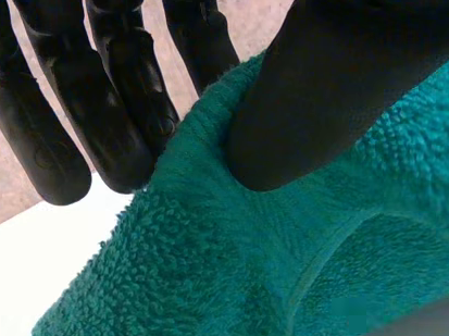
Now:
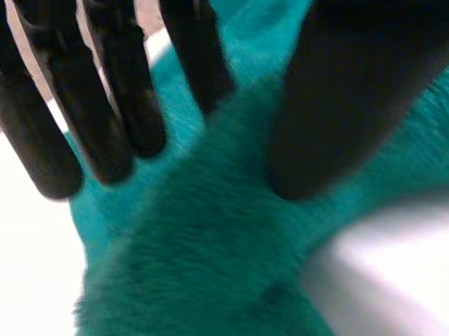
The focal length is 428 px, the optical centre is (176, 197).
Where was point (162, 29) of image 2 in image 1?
hidden
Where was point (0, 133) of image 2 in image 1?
[6, 221]
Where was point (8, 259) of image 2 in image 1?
out of view
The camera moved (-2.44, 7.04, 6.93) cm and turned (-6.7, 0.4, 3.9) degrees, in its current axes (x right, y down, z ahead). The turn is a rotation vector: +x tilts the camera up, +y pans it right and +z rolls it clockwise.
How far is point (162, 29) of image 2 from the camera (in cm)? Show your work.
Match in image 1: hidden, so can't triangulate
Estimated depth ≈ 62.4 cm
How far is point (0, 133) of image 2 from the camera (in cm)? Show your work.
Match in image 1: (6, 221)
Lens distortion: small
Without the rotation = (6, 221) rotated by (6.7, -0.4, -3.9) degrees = (3, 183)
Shift in y = 183 - 133 = 50 px
Pixels from centre = 183 - 197 = -14 px
Depth = (focal length · move down - pixels from centre · move ahead) / shift = (428 · 7.04 - (-14) · 6.93) / 50 = (3013.12 - (-97.02)) / 50 = 3110.14 / 50 = 62.2 cm
